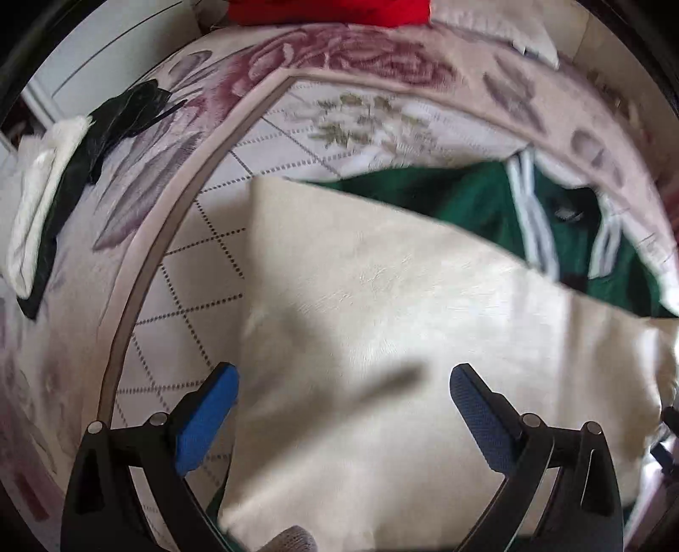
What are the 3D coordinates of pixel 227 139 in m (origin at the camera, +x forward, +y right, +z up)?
(0.303, -0.170, 0.215)

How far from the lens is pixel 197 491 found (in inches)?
6.57

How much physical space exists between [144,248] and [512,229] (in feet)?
1.410

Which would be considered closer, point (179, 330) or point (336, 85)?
point (179, 330)

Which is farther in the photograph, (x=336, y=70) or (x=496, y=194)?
(x=336, y=70)

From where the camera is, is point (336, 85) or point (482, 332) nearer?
point (482, 332)

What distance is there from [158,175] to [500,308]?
46.2 cm

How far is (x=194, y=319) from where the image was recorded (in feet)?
0.746

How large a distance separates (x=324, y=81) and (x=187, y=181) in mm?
288

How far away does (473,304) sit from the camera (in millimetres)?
192

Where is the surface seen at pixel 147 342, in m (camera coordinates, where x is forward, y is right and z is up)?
(0.219, -0.215, -0.056)

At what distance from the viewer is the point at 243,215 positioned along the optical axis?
26.3 cm

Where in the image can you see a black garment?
(123, 119)

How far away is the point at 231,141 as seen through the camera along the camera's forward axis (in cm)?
30.2

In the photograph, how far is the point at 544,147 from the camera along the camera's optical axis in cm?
32.6

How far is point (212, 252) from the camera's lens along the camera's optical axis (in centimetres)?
25.0

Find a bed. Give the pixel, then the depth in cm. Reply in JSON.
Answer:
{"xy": [204, 271], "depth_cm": 24.3}

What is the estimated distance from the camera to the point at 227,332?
0.224 metres

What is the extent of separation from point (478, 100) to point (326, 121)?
1.016 ft
